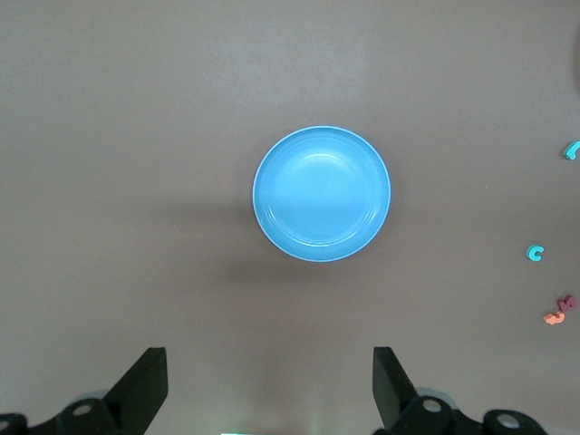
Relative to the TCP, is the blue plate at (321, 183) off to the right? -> yes
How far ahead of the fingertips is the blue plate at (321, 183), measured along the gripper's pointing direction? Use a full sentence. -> The remaining forward travel before the fingers are even with the blue plate at (321, 183) is 361 millimeters.
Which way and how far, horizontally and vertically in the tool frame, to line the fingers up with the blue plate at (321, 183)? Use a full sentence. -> In the gripper frame, pointing the fingers straight at the blue plate at (321, 183) calls for a shift of 51 millimeters right and 87 millimeters up.
